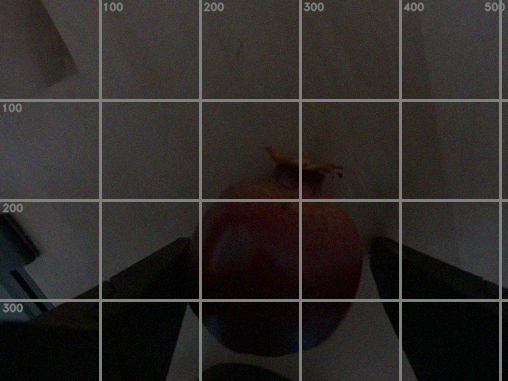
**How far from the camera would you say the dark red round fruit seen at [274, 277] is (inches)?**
3.2

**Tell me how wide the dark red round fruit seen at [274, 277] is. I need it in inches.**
1.8

